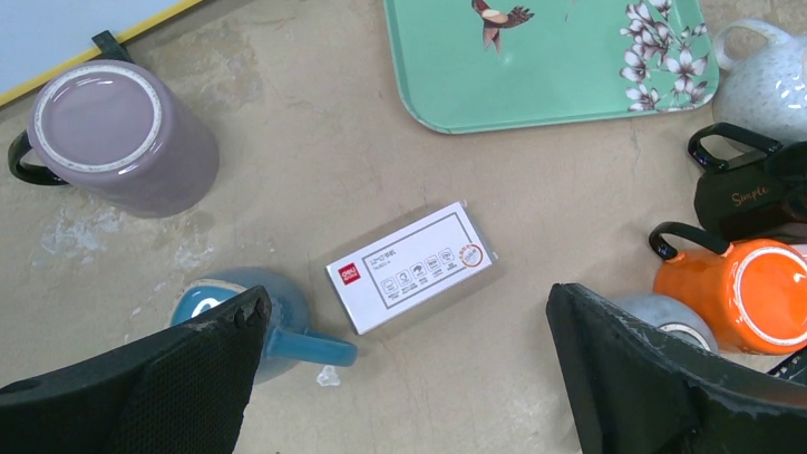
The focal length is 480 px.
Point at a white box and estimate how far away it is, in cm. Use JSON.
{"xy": [435, 253], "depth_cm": 35.5}
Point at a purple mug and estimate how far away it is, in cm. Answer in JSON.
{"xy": [116, 137], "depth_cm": 28.8}
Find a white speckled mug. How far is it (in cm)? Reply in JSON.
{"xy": [789, 93], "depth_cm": 38.5}
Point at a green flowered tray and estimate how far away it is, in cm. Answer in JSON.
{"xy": [546, 34], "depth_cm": 44.8}
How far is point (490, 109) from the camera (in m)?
0.423
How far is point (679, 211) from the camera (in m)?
0.434
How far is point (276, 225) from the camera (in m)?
0.376
